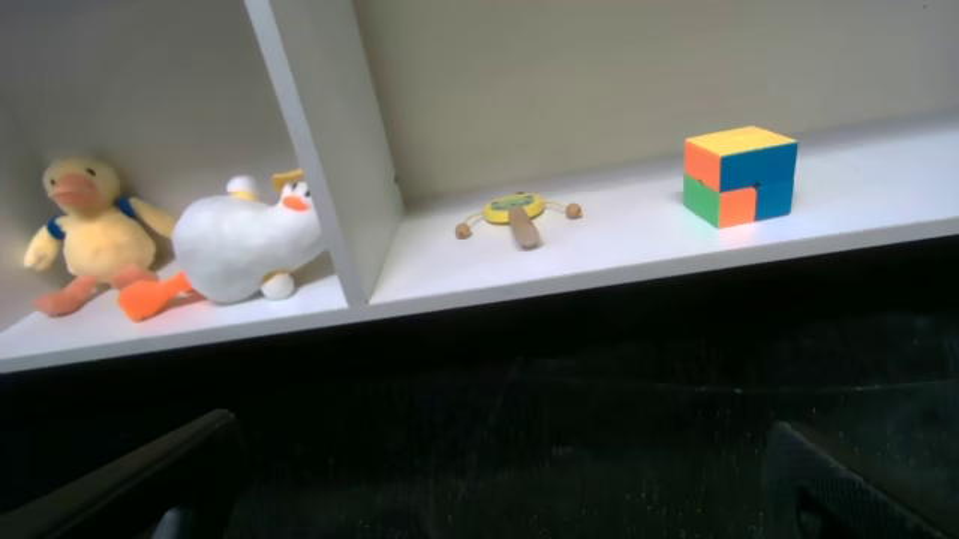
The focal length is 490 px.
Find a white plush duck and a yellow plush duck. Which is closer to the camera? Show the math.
White plush duck: at (244, 240), depth ~ 32.8 cm
Yellow plush duck: at (101, 234), depth ~ 40.8 cm
Comparison: 32.8 < 40.8
Closer to the camera: white plush duck
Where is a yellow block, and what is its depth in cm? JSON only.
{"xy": [743, 139], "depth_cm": 32.5}
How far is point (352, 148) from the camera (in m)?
0.34
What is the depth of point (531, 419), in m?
0.33
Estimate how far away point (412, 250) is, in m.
0.39
